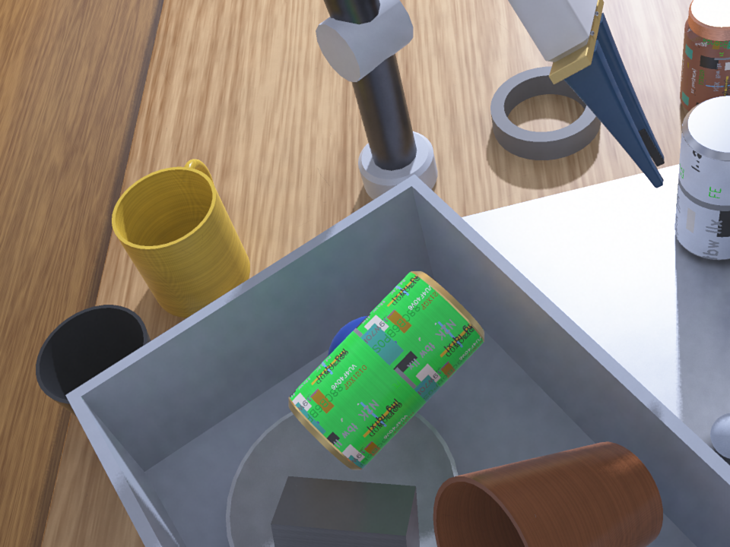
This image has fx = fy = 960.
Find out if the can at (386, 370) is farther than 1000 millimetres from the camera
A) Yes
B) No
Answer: B
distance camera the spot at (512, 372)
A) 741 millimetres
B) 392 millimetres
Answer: A
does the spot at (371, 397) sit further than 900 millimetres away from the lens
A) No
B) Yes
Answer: A
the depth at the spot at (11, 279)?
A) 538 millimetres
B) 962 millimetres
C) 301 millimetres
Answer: B
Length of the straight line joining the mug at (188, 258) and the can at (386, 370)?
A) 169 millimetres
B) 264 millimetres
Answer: B
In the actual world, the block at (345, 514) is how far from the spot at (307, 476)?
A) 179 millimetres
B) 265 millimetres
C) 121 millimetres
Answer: C
